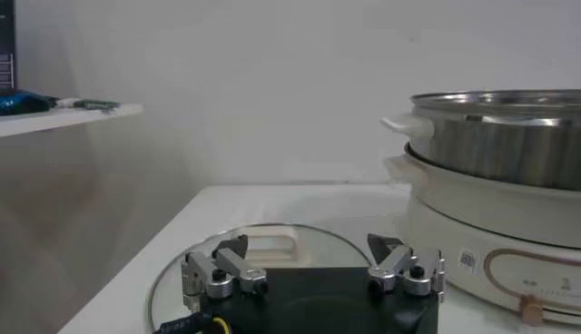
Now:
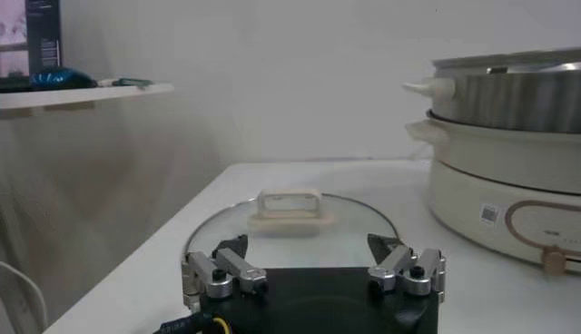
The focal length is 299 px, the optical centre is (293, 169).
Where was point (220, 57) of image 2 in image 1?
[194, 76]
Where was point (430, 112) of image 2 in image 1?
[408, 146]
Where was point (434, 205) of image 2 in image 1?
[412, 242]
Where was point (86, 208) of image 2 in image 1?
[44, 231]
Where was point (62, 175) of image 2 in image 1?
[15, 196]
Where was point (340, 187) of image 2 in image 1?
[318, 216]
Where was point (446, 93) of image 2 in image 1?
[424, 134]
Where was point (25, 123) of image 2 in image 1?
out of view
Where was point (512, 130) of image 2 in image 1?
[491, 179]
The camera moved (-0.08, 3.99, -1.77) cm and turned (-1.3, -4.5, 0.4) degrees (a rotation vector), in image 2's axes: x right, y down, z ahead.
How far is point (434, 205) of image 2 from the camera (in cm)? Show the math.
In image 1: (412, 242)
Lens distortion: small
With the camera's turn undone = (412, 242) rotated by (1.3, 4.5, -0.4) degrees = (440, 236)
Parallax in y = 236 - 205 = 31 px
Pixels from centre = 236 - 169 = 67 px
Depth = (focal length × move down - pixels from centre × move ahead) / parallax = (299 × 3.99 - 67 × (-1.77)) / 31 = (1193.01 - (-118.59)) / 31 = 1311.6 / 31 = 42.3 cm
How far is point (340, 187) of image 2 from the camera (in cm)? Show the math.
In image 1: (318, 216)
Lens distortion: small
With the camera's turn undone = (318, 216) rotated by (1.3, 4.5, -0.4) degrees = (342, 209)
Parallax in y = 209 - 187 = 22 px
Pixels from centre = 209 - 169 = 40 px
Depth = (focal length × move down - pixels from centre × move ahead) / parallax = (299 × 3.99 - 40 × (-1.77)) / 22 = (1193.01 - (-70.8)) / 22 = 1263.81 / 22 = 57.4 cm
